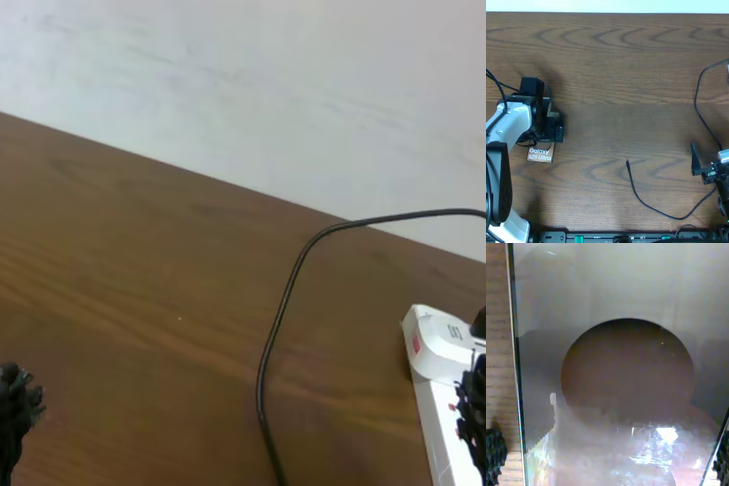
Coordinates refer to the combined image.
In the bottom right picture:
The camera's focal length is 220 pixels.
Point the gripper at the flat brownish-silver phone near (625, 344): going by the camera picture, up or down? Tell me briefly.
Up, as the camera sees it.

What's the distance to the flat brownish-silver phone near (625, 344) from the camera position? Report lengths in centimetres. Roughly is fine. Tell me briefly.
I'd say 8 centimetres.

